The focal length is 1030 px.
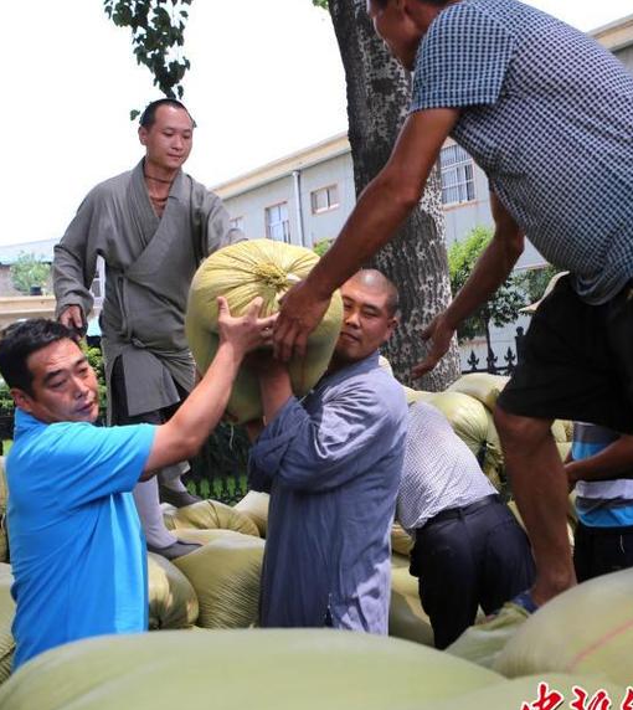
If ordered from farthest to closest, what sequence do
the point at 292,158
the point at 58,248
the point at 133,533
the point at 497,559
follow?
the point at 292,158
the point at 58,248
the point at 497,559
the point at 133,533

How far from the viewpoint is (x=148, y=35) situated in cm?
801

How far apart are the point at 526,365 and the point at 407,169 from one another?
1.84ft

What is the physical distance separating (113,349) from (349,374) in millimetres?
1566

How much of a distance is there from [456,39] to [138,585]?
1404 millimetres

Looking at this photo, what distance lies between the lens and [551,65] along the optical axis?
204 cm

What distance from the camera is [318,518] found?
261cm

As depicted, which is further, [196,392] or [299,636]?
[196,392]

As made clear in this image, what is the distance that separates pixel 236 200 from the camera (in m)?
29.2

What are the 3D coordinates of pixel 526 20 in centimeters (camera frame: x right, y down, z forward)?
(43, -68, 209)

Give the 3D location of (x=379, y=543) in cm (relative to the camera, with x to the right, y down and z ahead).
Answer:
(16, 48, 266)

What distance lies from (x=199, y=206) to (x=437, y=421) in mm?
1245

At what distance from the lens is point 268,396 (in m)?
2.49

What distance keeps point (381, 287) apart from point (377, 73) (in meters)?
2.90

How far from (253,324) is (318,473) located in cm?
43

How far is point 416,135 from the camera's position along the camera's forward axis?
209 cm

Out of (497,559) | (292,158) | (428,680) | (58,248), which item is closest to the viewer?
(428,680)

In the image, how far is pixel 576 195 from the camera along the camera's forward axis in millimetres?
2011

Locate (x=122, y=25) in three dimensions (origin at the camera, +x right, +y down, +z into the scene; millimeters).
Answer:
(-1511, -2564, 8038)

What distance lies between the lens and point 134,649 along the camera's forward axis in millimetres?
1217

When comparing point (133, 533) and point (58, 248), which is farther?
point (58, 248)

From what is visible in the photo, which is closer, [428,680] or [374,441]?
[428,680]

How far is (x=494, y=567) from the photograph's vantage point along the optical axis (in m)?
3.30
